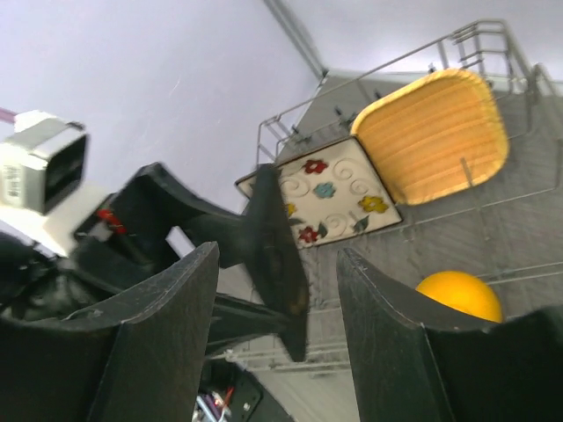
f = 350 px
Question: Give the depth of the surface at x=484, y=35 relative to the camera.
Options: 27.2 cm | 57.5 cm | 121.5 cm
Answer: 57.5 cm

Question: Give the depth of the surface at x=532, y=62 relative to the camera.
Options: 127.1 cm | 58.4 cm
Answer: 58.4 cm

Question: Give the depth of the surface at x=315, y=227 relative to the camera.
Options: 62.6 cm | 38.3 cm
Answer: 62.6 cm

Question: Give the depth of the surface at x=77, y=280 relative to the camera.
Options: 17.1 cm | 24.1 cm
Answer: 17.1 cm

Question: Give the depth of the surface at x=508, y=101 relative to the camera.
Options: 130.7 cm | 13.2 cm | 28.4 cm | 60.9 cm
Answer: 60.9 cm

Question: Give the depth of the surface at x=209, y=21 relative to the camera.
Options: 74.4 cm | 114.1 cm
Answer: 74.4 cm

